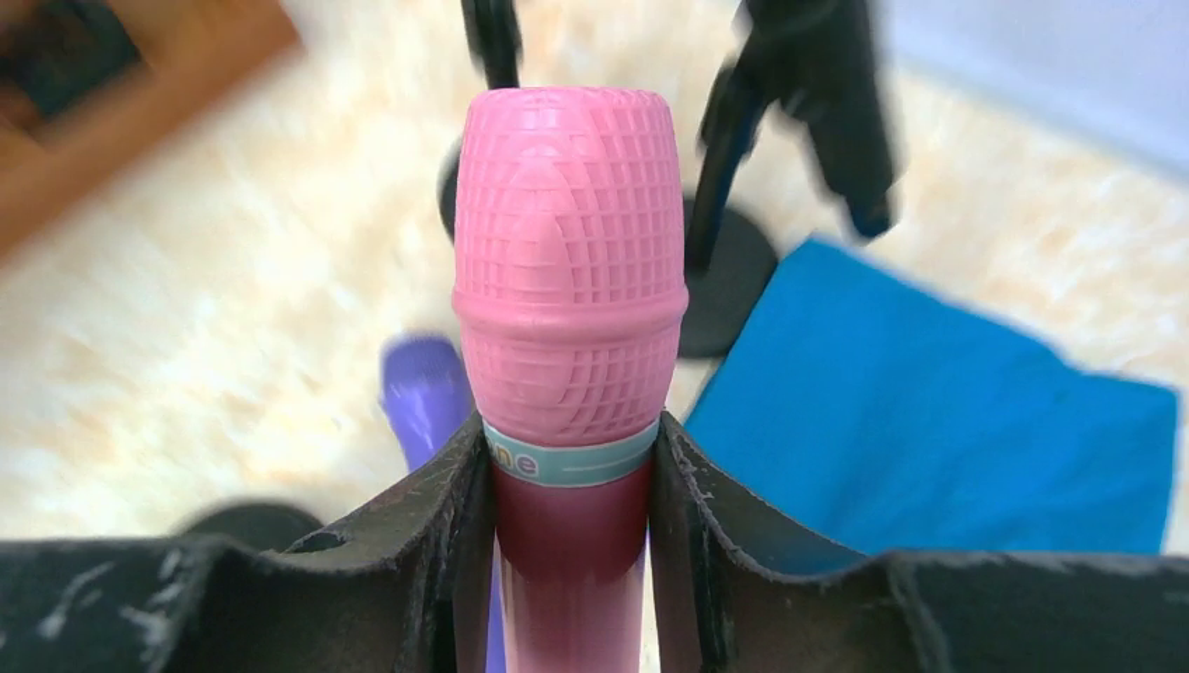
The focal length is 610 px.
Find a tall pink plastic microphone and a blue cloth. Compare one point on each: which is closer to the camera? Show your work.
Tall pink plastic microphone: pixel (571, 297), depth ≈ 9.6 cm
Blue cloth: pixel (898, 419), depth ≈ 33.6 cm
Compare the depths: 9.6 < 33.6
Closer: tall pink plastic microphone
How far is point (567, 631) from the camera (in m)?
0.125
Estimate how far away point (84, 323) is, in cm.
38.0
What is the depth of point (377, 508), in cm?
8.8
